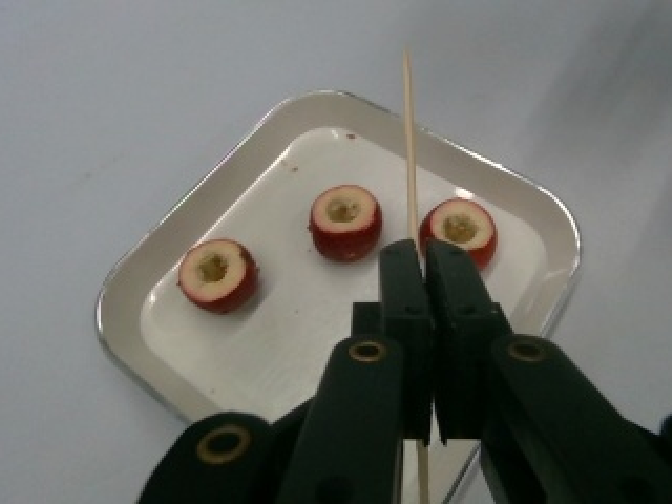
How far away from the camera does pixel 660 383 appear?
15.8 centimetres

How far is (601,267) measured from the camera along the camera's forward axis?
0.18 meters

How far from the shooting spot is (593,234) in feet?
0.62

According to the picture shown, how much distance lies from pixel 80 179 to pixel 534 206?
0.709 ft

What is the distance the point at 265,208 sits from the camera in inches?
8.33

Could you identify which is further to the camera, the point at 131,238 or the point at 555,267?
the point at 131,238

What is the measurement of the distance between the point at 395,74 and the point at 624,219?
0.14 m

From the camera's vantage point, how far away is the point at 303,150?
0.737 ft

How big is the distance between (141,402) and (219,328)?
3.9cm

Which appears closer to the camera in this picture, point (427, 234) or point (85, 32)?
point (427, 234)

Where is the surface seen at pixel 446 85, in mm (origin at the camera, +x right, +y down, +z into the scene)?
(59, -89, 238)

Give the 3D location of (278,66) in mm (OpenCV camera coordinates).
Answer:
(-32, -104, 258)

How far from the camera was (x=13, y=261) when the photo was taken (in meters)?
0.22

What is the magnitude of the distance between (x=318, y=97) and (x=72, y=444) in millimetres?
176

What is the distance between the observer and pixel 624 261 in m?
0.18

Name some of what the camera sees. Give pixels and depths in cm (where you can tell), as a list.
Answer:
- thin wooden skewer [410,148]
- tray [137,276]: 19.3 cm

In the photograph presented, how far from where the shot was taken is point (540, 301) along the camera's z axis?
0.17 meters

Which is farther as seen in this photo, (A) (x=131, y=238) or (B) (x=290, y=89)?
(B) (x=290, y=89)
